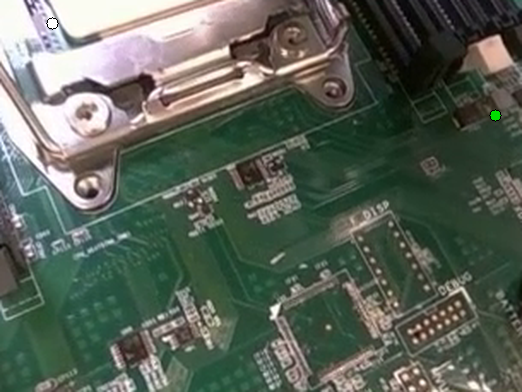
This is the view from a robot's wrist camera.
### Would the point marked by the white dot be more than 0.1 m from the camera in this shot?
Yes.

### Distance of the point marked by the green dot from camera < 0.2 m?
Yes.

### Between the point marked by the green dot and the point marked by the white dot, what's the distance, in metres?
0.101 m.

